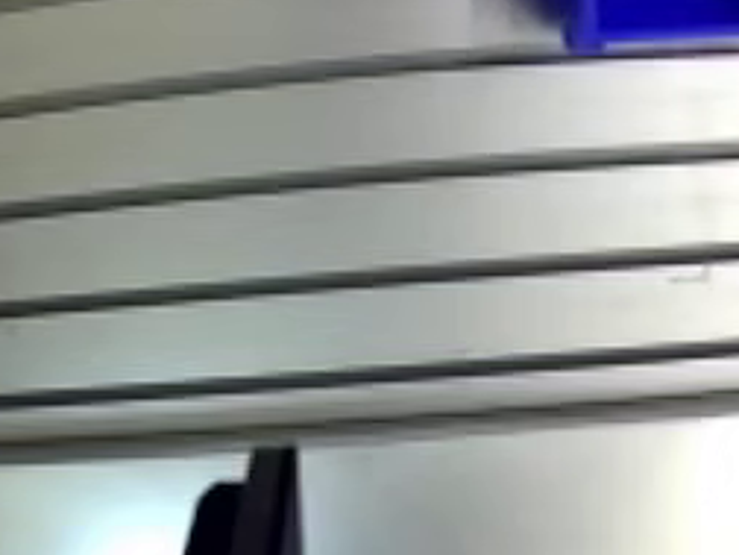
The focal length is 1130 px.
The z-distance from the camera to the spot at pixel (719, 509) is 55.8 cm.
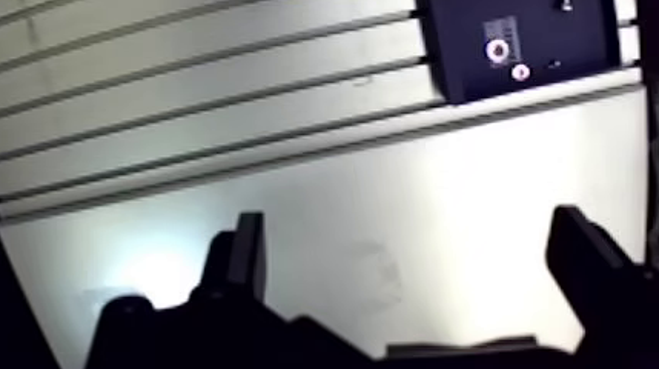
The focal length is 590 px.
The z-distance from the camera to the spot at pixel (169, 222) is 64.1 cm.
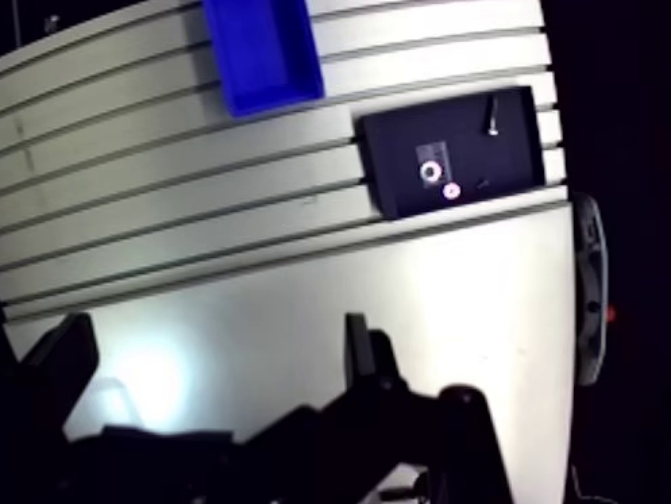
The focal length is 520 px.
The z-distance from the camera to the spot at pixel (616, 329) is 181.9 cm.
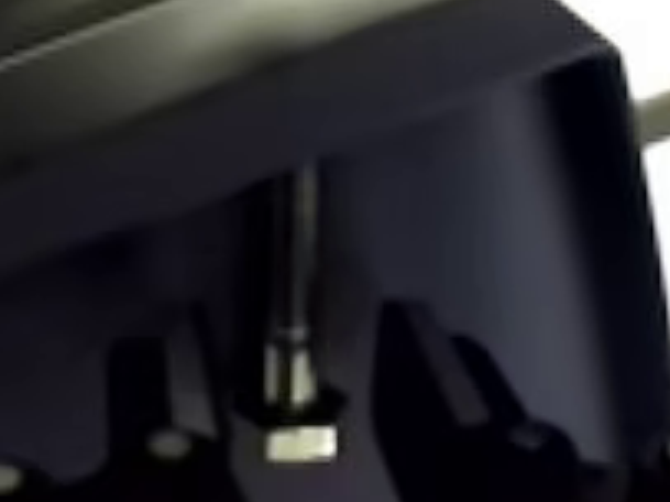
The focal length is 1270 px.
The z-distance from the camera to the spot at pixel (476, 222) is 19.9 cm.
